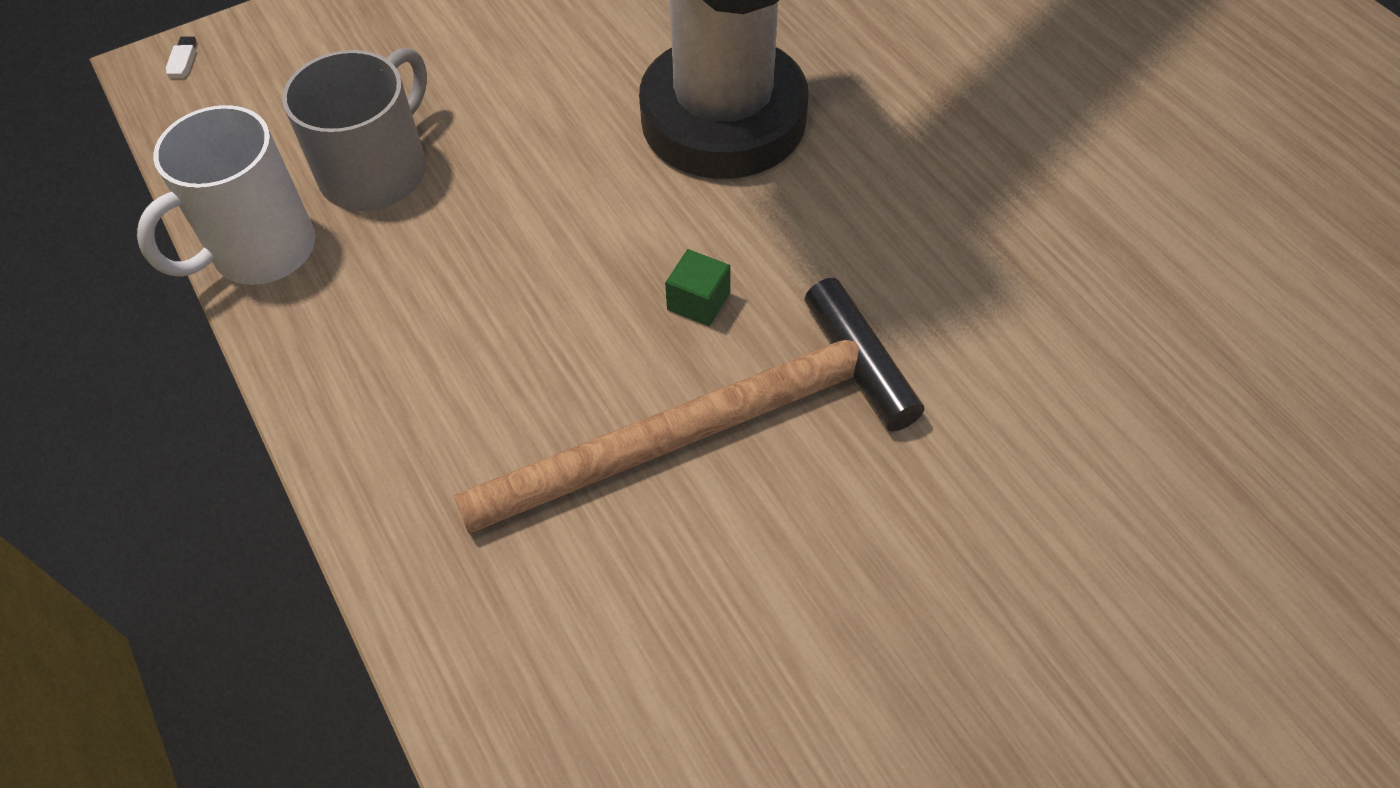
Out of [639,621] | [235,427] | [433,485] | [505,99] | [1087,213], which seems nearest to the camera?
[639,621]

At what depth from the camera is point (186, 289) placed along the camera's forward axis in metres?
1.875

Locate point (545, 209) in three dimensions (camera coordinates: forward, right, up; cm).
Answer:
(81.7, -11.2, 13.4)

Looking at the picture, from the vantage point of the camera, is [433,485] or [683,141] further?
[683,141]

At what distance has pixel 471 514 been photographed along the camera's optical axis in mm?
659

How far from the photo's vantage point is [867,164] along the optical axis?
83.6cm

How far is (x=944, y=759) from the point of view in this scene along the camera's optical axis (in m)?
0.600

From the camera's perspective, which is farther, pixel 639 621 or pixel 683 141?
pixel 683 141

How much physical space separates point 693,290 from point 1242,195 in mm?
411

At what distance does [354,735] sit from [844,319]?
41.08 inches

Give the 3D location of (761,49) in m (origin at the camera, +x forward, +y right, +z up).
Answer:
(0.772, 0.042, 0.236)

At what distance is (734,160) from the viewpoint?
810mm

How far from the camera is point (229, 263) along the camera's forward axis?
766 mm

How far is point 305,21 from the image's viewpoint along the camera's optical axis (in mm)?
935

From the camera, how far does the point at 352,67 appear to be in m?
0.807

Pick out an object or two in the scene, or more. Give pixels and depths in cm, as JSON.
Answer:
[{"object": "hammer", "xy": [712, 413], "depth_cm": 69.3}, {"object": "mug", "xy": [369, 148], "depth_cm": 77.4}]

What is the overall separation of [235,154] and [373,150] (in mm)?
94

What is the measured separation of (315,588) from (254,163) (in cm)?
99.8
